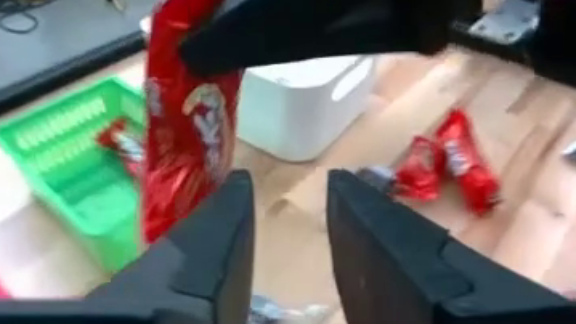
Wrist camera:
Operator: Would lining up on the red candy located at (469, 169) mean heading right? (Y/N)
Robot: Y.
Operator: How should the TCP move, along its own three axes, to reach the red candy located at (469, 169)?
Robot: Right 6.4 inches / down 5.1 inches / forward 10.2 inches.
